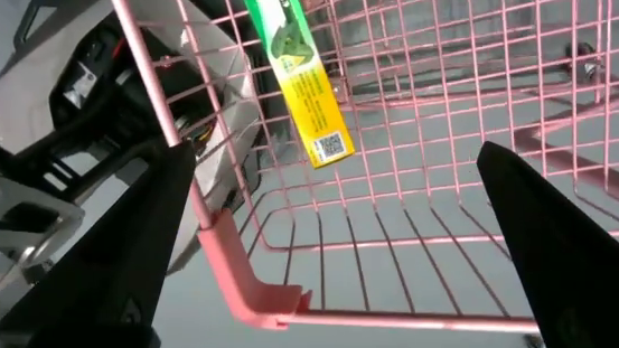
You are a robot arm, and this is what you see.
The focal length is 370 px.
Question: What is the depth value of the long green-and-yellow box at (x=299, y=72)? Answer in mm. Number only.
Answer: 249

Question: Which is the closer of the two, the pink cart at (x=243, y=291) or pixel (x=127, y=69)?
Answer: pink cart at (x=243, y=291)

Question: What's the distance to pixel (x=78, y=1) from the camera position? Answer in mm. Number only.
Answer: 692

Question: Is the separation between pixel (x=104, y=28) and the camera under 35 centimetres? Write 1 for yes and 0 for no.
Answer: 0

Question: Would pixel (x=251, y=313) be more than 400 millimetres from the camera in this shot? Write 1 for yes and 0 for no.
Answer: 0

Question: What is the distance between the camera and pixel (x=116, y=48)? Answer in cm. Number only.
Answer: 73.6

